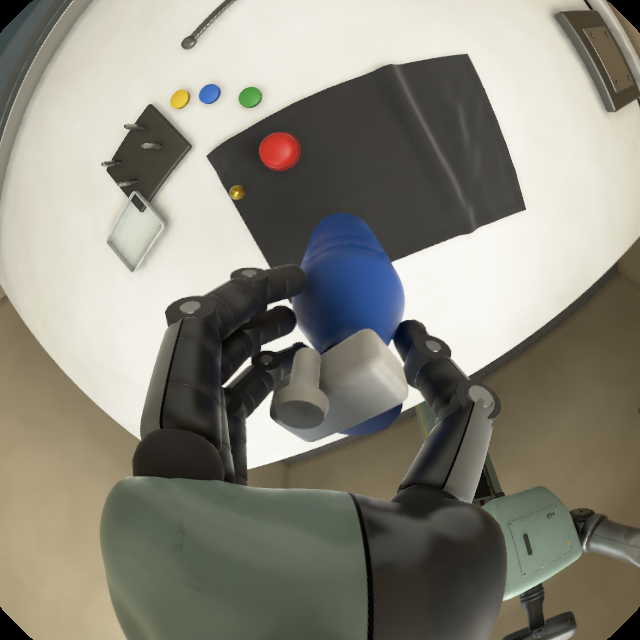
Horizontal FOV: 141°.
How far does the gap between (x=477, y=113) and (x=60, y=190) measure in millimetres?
867

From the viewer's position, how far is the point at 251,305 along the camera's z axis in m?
0.10

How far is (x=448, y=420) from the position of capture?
0.250 ft

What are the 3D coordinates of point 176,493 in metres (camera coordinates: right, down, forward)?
(-0.021, 0.025, 0.028)

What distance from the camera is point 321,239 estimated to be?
167mm

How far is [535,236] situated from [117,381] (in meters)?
1.15

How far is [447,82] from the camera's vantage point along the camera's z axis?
245 mm

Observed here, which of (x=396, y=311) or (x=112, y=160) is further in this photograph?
(x=112, y=160)

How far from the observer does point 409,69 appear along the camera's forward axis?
24.2cm

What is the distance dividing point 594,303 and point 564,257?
5.227ft

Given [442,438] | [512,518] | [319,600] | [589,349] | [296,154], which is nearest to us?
[319,600]

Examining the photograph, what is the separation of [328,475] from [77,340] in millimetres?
1889

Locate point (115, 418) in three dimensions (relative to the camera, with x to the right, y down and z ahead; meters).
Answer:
(-0.823, 0.397, 0.762)

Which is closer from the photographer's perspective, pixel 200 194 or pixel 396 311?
pixel 396 311

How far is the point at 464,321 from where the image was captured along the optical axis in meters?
0.46

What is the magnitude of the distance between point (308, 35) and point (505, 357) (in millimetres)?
1870

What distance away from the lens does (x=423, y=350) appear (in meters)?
0.11

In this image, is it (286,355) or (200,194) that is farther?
(200,194)

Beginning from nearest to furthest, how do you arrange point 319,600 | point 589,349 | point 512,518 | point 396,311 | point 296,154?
point 319,600
point 396,311
point 296,154
point 512,518
point 589,349

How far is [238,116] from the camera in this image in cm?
30.0

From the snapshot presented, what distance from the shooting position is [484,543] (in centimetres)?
2.6

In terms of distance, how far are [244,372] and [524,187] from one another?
51.9cm

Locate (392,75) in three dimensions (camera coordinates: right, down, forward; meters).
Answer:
(0.104, -0.350, 0.243)
